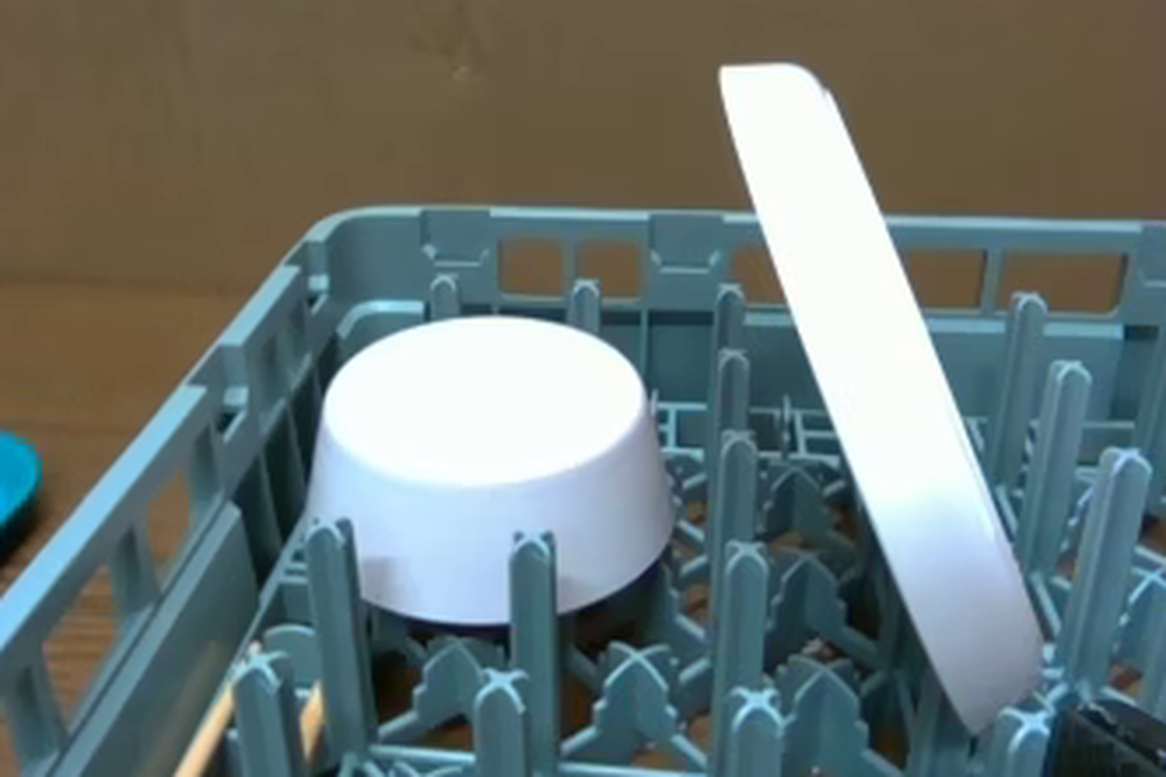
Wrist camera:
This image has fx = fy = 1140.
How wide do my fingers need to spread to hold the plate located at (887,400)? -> 2.5 cm
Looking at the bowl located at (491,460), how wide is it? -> 10.5 cm
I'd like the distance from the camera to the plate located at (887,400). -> 22.2 cm
